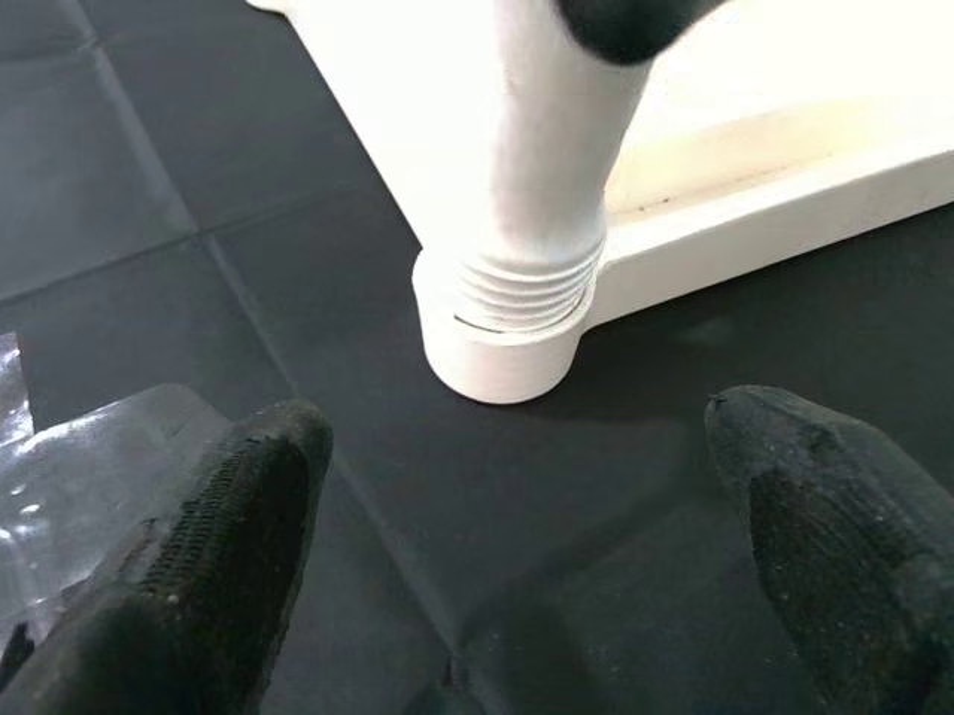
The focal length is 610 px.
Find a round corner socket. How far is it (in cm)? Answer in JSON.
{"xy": [495, 368], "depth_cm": 18.3}
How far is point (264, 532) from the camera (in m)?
0.07
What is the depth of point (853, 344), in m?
0.23
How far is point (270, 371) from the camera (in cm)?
20.9
